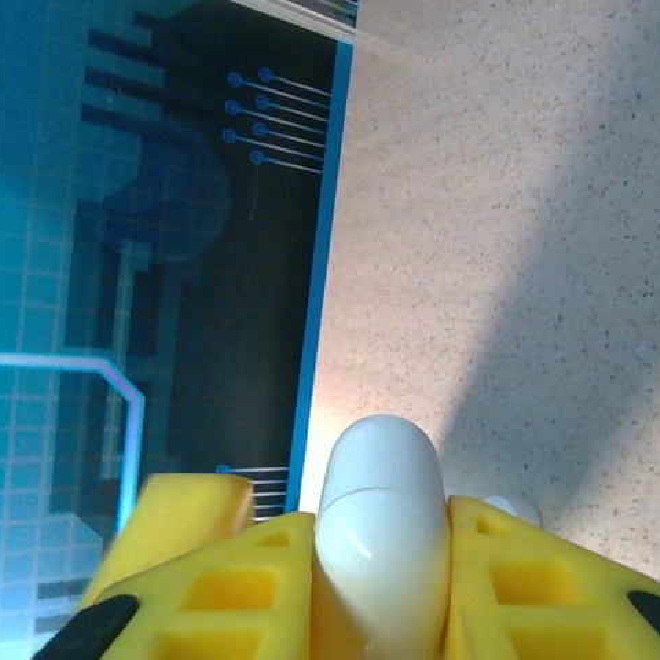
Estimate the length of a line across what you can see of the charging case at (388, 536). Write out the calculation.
Physical span ≈ 1.9 cm
Edge pixels: (315, 536), (447, 536)
Apparent span = 447 - 315 = 132 px
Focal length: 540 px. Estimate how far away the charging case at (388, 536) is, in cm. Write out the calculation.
Depth = focal length * physical span / apparent span = 540 * 1.9 / 132 = 7.8 cm
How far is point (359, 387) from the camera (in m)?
0.597
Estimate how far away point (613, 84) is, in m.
0.336
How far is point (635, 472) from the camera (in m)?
0.302
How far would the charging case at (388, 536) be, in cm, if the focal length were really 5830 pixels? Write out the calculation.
Depth = focal length * physical span / apparent span = 5830 * 1.9 / 132 = 83.9 cm
